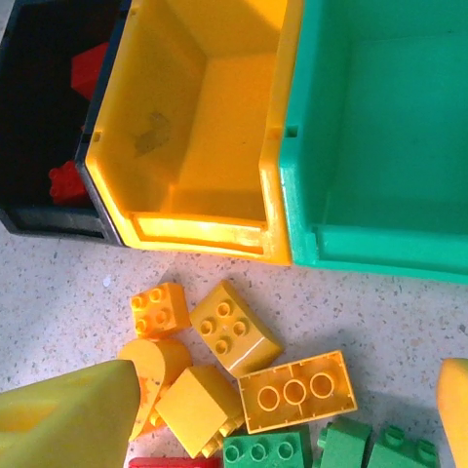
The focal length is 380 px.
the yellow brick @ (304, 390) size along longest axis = 6.3 centimetres.
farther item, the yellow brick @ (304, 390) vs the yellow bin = The yellow bin.
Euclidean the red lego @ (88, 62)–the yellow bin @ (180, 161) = 12.5 centimetres.
